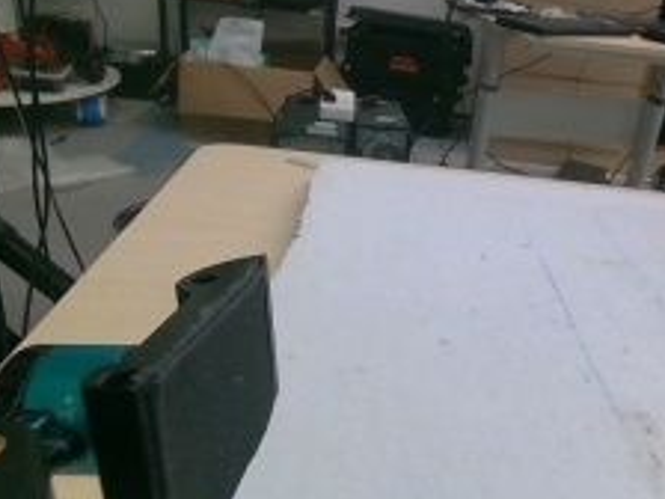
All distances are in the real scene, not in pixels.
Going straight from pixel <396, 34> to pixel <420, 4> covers 0.34 metres.
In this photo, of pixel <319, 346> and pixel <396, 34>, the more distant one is pixel <396, 34>.
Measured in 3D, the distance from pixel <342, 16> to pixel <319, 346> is 2.99 metres.
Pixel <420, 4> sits 2.97 metres from the camera.
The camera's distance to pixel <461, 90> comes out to 2.76 metres.
